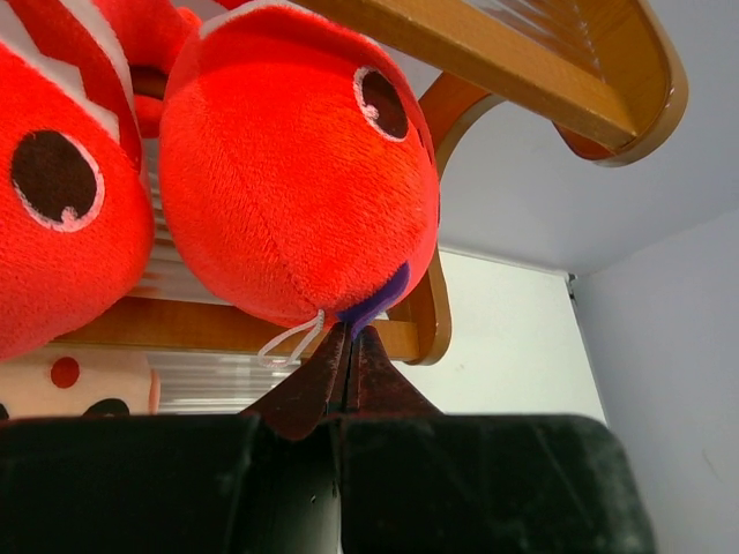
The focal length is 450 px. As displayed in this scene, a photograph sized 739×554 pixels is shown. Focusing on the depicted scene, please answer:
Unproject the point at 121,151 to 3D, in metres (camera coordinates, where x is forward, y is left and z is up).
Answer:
(0.128, 0.072, 0.038)

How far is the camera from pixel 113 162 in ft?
0.41

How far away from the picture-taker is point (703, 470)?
1.653 ft

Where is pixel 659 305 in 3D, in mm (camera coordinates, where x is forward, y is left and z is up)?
(566, -363, -27)

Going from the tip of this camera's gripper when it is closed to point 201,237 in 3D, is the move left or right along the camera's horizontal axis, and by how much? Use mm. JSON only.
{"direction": "left", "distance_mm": 41}

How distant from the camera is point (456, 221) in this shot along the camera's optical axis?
1.566 feet

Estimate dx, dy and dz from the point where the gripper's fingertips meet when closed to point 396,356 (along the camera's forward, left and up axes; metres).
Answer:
(0.081, -0.018, -0.021)

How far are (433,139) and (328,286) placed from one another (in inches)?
6.34

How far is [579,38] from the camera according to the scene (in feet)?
0.56

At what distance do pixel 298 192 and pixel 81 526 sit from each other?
96 millimetres

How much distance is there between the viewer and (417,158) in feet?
0.42

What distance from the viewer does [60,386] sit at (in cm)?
18.5

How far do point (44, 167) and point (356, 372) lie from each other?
0.09 m

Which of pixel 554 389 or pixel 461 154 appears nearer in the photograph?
pixel 461 154

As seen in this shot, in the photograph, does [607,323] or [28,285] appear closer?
[28,285]

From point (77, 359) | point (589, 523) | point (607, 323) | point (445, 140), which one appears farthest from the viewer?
point (607, 323)

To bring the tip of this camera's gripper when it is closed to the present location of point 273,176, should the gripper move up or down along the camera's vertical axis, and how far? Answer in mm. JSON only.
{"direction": "up", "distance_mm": 44}

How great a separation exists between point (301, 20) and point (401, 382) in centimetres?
9.7

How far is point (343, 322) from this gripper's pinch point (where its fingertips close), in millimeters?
21

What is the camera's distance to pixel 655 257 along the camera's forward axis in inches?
22.74

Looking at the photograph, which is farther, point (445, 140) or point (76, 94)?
point (445, 140)

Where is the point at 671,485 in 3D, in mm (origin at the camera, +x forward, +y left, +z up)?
(529, -353, -239)

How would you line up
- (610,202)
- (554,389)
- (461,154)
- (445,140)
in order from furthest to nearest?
(554,389)
(610,202)
(461,154)
(445,140)

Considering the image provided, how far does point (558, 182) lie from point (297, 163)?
37.6cm

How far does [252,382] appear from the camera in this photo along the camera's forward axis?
1.119 feet

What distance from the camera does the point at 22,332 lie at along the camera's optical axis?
0.11 meters
